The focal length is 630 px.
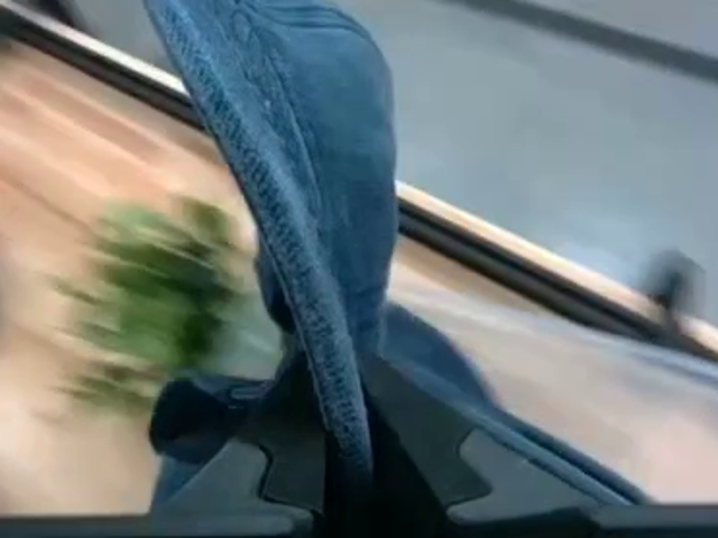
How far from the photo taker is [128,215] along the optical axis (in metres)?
0.375

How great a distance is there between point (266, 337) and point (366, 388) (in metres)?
0.290

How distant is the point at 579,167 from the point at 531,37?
0.422m

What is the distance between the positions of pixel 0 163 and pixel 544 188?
119.3cm

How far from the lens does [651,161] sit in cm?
149.3

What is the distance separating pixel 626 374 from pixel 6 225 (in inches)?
21.03

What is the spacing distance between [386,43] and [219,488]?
1.825 m

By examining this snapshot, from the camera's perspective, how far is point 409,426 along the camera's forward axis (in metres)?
0.077

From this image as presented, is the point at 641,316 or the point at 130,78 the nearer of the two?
the point at 641,316

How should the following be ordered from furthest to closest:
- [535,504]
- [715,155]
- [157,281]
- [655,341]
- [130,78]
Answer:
1. [715,155]
2. [130,78]
3. [655,341]
4. [157,281]
5. [535,504]

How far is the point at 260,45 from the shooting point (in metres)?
0.099

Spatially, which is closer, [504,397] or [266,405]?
[266,405]

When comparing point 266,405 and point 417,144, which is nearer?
point 266,405

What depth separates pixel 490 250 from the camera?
0.488 meters

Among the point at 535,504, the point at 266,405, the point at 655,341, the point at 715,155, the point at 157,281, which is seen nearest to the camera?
the point at 535,504

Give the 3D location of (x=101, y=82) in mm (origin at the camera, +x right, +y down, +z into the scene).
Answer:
(-268, -195, 632)

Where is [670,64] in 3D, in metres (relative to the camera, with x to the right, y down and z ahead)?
(0.743, -0.491, 1.605)

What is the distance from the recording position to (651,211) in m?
1.437

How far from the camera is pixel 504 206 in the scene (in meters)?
1.490

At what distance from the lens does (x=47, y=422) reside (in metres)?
0.467

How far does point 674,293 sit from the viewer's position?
438mm

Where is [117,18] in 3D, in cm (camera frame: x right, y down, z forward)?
(-79.6, -82.6, 200.3)

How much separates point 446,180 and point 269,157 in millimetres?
1488
